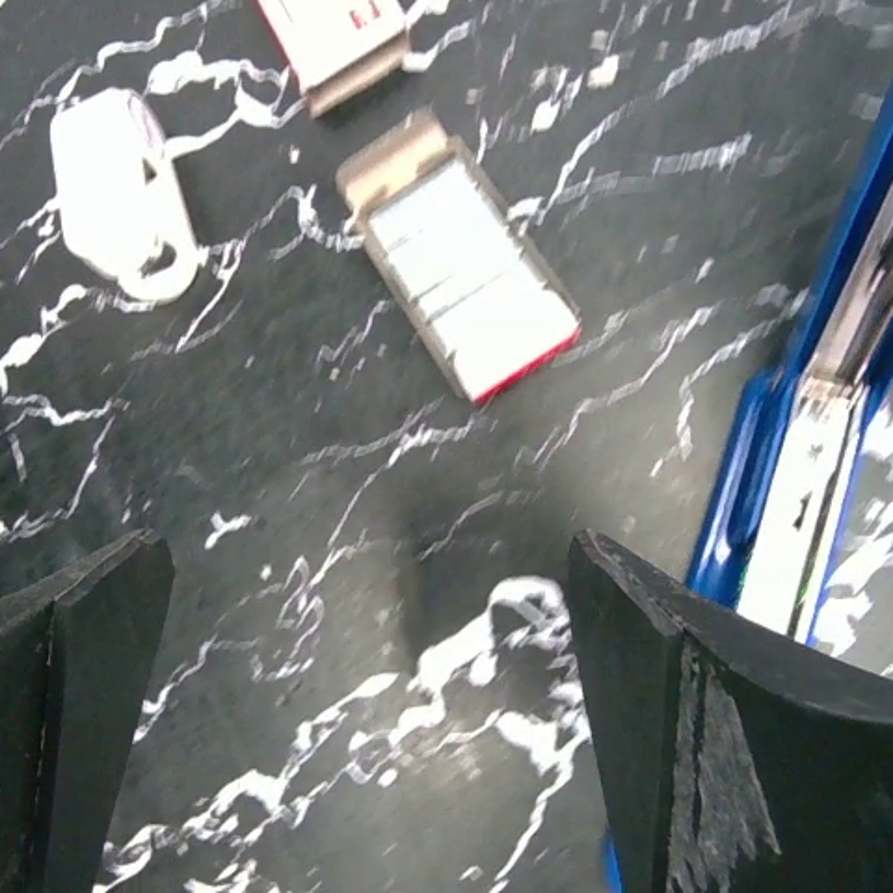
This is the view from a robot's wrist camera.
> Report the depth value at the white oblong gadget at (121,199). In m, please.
0.239 m, roughly.
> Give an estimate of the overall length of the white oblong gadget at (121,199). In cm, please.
I'd say 6.5 cm.
